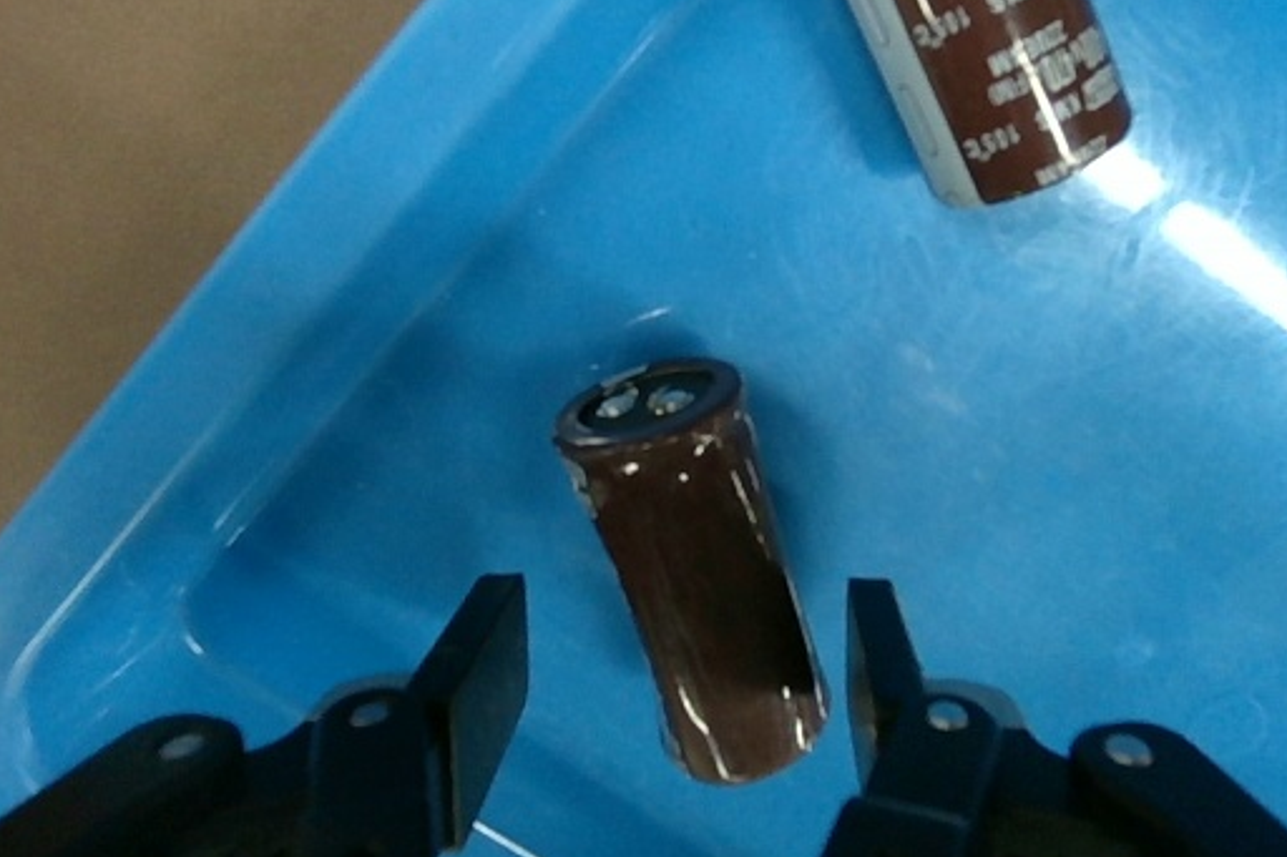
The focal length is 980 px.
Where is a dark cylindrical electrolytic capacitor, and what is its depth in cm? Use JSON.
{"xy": [654, 443], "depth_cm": 13.3}
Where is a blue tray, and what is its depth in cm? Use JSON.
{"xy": [1175, 431], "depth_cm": 17.3}
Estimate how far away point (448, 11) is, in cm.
11.4
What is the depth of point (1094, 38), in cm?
12.6
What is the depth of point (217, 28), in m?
0.14
